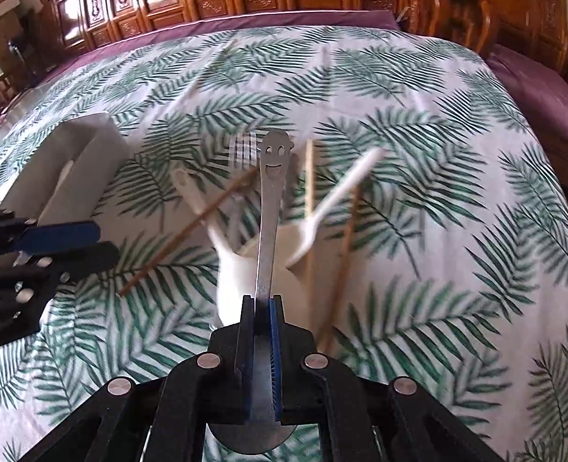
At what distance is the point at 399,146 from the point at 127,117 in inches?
14.01

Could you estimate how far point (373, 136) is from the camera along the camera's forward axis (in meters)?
0.27

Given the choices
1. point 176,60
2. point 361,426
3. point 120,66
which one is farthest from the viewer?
point 120,66

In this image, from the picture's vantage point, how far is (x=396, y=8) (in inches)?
31.17

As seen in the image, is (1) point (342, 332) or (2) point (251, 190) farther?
(2) point (251, 190)

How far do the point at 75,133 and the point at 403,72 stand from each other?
18.11 inches

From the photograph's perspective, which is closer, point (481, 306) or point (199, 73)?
point (481, 306)

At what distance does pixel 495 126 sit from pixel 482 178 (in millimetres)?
116

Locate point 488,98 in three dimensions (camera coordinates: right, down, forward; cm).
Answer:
(30.5, -19.2, 30.7)

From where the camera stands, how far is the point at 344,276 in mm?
192

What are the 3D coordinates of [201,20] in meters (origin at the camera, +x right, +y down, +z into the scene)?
(-0.351, -0.958, 0.998)

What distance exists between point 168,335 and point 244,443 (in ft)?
0.37

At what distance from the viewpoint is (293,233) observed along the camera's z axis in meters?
0.21

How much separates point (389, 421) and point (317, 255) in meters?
0.14

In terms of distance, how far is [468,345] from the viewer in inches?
6.10

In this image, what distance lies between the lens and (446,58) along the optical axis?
1.230ft

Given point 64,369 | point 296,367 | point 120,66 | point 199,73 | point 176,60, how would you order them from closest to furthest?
1. point 296,367
2. point 64,369
3. point 199,73
4. point 176,60
5. point 120,66

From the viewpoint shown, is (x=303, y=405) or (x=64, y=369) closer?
(x=303, y=405)

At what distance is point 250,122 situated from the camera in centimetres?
29.5

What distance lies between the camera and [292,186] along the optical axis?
0.24 metres

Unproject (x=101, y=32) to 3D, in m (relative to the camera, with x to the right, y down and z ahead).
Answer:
(-0.974, -1.111, 1.048)

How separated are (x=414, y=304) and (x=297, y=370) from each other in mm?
129

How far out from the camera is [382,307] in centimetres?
17.8
